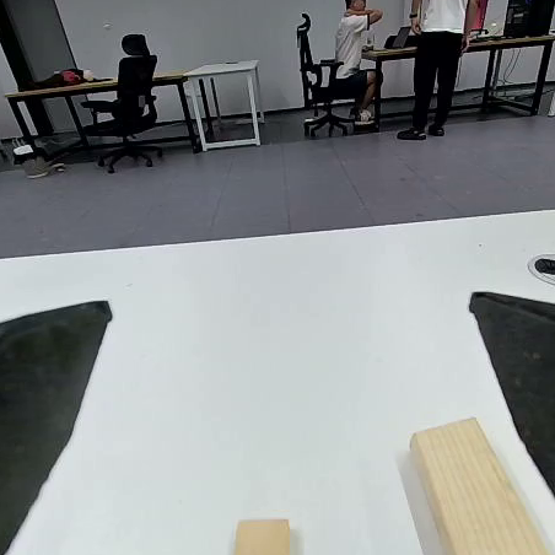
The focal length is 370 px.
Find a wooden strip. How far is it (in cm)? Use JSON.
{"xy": [486, 528], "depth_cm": 17.5}
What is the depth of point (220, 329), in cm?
34.9
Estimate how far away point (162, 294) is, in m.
0.409
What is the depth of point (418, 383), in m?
0.276
